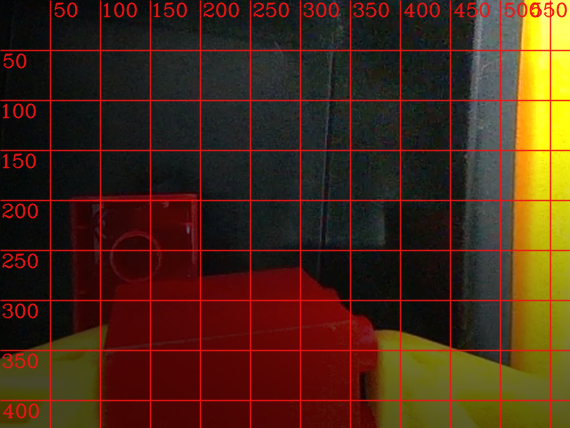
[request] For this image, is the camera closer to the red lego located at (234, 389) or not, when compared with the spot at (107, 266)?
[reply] yes
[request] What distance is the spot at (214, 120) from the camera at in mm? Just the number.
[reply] 154
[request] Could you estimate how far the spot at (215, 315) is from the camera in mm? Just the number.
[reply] 87
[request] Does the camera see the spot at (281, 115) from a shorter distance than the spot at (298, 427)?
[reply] no
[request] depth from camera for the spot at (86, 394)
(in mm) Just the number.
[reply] 71
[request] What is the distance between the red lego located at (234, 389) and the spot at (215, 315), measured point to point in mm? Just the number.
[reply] 13
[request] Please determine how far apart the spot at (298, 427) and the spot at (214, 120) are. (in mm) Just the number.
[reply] 98
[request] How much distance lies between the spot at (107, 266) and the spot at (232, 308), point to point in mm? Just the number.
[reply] 52
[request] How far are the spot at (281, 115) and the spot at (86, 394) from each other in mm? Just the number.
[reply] 108
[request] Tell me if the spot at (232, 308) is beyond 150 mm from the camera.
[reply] no
